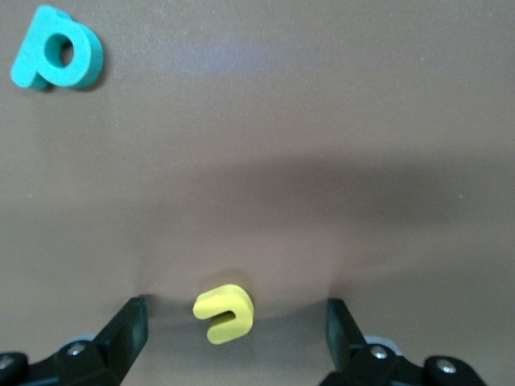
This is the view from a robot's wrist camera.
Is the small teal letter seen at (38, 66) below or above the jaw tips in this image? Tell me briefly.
In the image, the small teal letter seen at (38, 66) is above the jaw tips.
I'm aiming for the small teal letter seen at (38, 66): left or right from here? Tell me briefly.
The small teal letter? left.
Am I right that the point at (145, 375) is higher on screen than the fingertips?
No.
